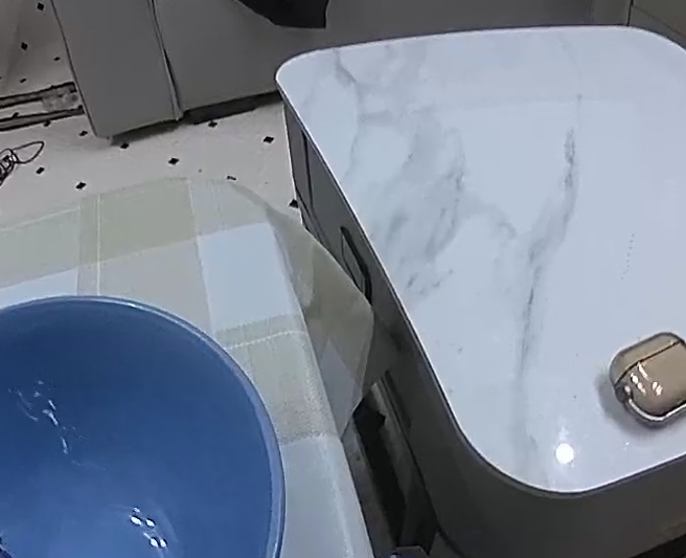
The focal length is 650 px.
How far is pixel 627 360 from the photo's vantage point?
1.385 ft

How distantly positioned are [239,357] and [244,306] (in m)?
0.04

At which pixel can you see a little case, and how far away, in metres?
(658, 380), 0.409 metres

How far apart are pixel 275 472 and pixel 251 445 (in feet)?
0.06

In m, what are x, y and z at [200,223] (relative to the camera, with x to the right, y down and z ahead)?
(-0.094, -0.038, 0.421)

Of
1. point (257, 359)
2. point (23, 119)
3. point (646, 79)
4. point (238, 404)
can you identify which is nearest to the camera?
point (238, 404)

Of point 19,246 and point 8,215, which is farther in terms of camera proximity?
point 8,215

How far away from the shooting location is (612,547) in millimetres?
466

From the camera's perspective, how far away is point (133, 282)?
0.38 metres

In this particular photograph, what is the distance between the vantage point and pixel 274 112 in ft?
5.04

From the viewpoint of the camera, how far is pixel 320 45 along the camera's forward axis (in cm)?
143.7

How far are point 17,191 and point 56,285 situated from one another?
3.867 feet

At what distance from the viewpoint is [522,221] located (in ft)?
1.86

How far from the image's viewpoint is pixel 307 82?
0.78 m

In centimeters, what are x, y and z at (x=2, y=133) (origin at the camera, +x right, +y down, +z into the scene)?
(-92.8, -44.8, 160.4)

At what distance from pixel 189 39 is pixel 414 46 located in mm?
688

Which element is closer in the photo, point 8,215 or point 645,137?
point 645,137

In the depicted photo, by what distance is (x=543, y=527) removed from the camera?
41.6cm
